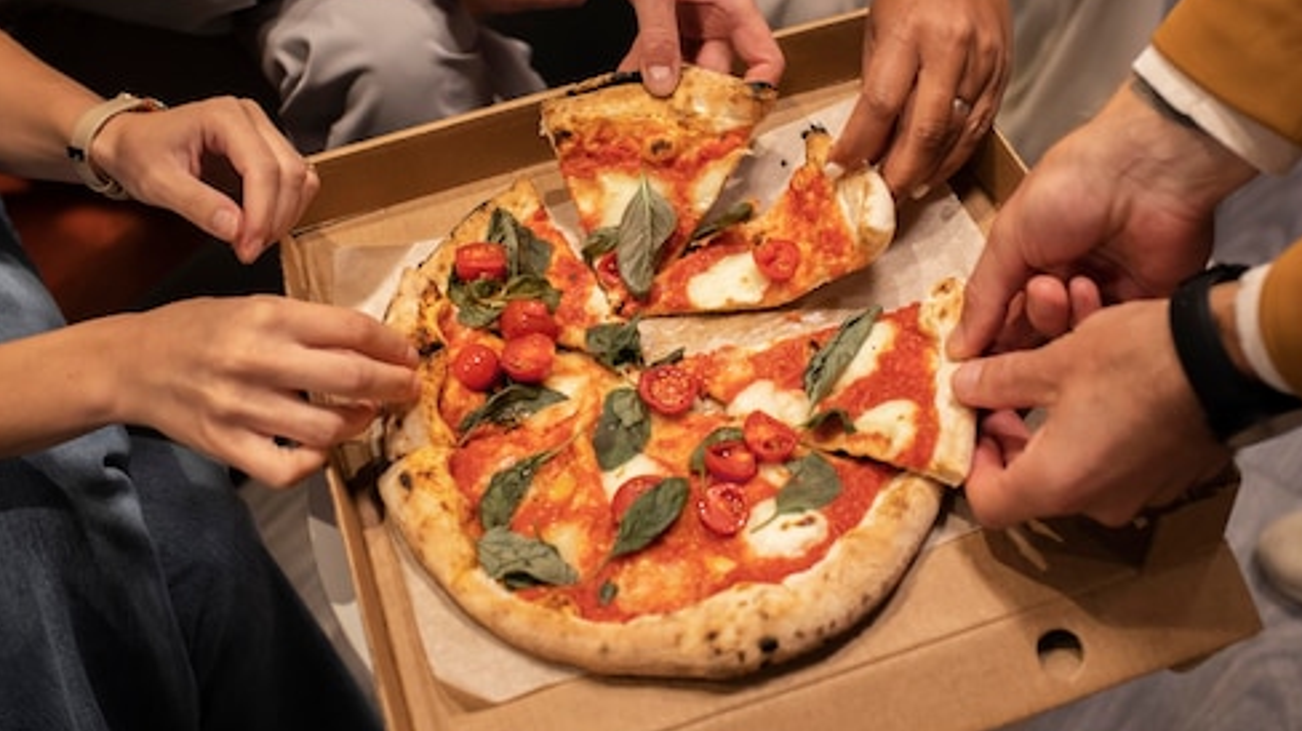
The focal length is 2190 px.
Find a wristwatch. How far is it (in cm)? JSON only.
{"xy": [1217, 366], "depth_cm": 92.2}
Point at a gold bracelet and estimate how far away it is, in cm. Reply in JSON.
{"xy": [89, 134], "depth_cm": 117.1}
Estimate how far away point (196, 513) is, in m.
1.185
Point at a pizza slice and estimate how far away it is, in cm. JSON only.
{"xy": [855, 388], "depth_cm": 112.0}
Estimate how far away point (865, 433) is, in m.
1.094
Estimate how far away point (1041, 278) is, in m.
1.063
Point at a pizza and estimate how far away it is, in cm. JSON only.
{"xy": [663, 446], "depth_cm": 111.2}
